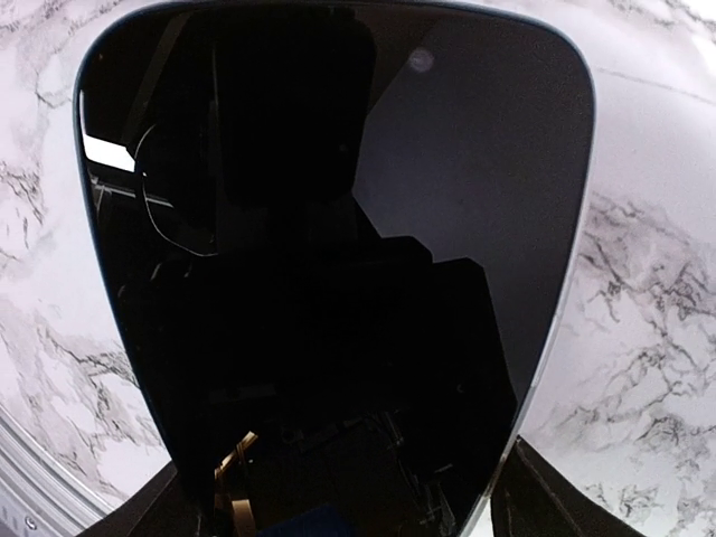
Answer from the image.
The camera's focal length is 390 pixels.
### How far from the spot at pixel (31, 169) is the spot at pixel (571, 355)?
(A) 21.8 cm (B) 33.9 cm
(A)

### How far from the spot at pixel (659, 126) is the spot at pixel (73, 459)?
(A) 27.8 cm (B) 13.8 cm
(A)

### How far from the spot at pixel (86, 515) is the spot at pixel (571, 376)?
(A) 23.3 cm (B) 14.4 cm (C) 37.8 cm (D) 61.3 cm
(A)

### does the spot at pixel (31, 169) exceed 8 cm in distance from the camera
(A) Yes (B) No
(A)

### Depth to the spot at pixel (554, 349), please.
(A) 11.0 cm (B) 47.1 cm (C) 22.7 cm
(A)

